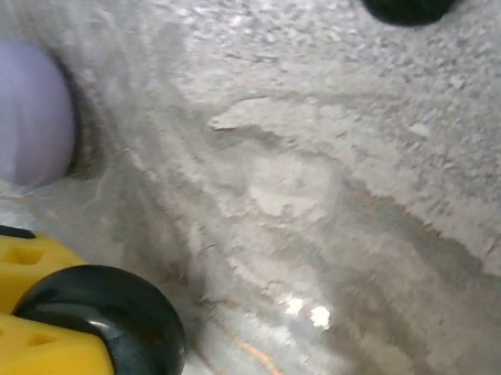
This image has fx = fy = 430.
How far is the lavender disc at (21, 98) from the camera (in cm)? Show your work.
True size ≈ 4.7 cm
Edge pixels: (11, 38), (36, 185)
Size in pixels = √((36 - 11)² + (185 - 38)²) = 149 px
Distance = focal length · true size / size in pixels = 430 · 4.7 / 149 = 13.6 cm
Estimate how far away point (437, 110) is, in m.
0.07
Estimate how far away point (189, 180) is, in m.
0.12
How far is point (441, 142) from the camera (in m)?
0.07
